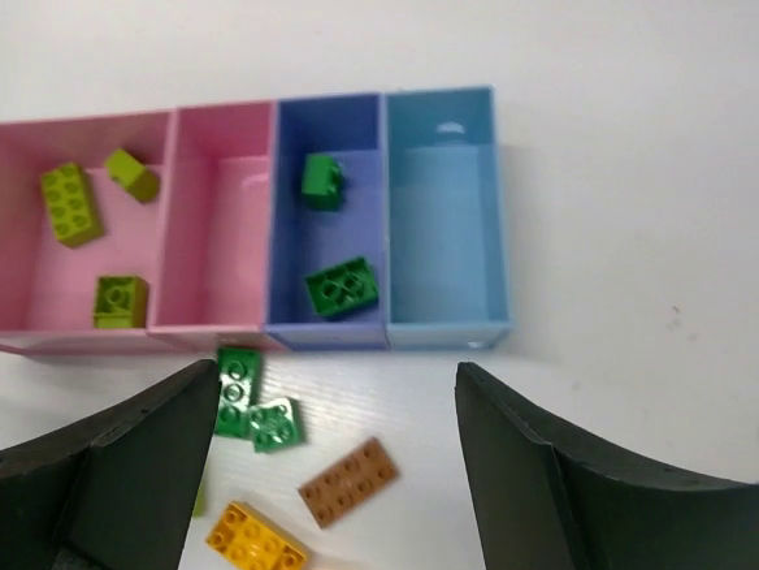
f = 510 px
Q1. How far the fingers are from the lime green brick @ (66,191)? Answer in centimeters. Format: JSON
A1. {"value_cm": 37.1}

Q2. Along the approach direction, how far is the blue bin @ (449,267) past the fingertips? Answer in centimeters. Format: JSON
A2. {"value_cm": 18.8}

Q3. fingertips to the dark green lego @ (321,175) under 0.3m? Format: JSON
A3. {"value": true}

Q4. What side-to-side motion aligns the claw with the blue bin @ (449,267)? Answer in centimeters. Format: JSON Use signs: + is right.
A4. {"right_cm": 7.5}

